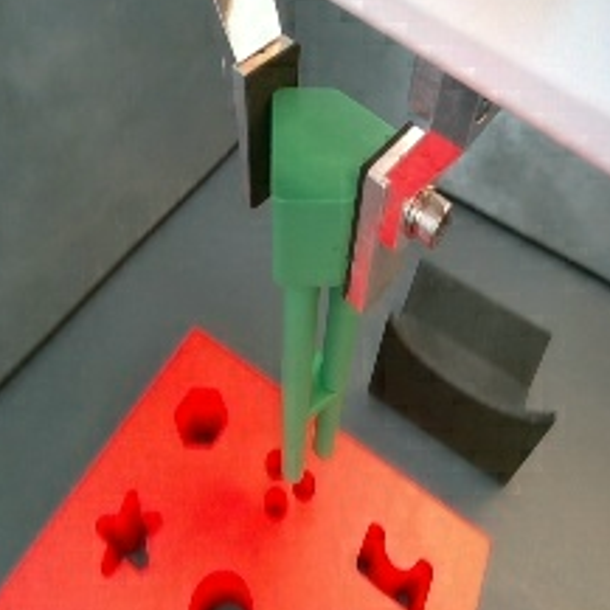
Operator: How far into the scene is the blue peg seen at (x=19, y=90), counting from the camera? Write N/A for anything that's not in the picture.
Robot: N/A
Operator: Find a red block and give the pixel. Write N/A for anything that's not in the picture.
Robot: (x=161, y=532)
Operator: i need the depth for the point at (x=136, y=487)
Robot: Approx. 26.6 cm
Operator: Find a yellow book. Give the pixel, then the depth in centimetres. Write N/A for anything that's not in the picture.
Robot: N/A
